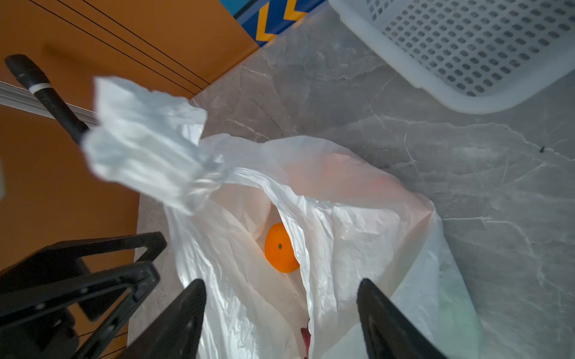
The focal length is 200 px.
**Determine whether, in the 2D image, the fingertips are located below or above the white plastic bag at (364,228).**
Below

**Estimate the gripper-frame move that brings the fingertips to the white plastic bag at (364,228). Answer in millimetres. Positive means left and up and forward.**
[-80, -41, 85]

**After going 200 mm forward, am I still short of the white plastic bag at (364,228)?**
Nope

